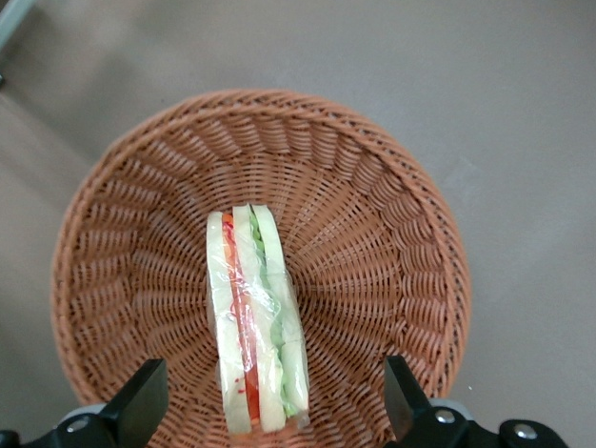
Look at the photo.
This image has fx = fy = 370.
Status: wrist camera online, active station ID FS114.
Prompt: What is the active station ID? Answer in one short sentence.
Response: The active station ID is FS114.

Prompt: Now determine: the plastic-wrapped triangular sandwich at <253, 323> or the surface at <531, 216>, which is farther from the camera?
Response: The surface at <531, 216>.

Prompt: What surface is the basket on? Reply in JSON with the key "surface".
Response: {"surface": "smooth grey surface"}

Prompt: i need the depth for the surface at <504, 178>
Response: ~0.30 meters.

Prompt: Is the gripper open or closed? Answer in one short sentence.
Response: The gripper is open.

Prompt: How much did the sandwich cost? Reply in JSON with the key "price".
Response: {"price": "can't tell from the photo"}

